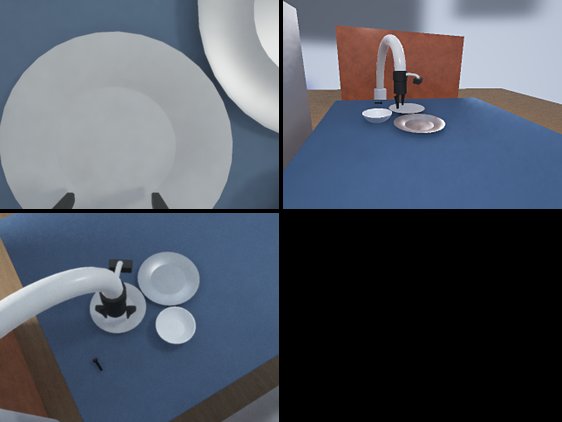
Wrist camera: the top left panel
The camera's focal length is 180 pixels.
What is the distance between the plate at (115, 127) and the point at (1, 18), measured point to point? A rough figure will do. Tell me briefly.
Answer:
Best guess: 5 in.
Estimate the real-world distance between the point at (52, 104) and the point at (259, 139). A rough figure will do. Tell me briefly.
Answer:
I get 7 in.
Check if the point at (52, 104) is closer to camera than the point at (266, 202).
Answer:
Yes
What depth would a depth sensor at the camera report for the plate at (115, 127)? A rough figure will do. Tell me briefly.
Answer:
Around 6 in.
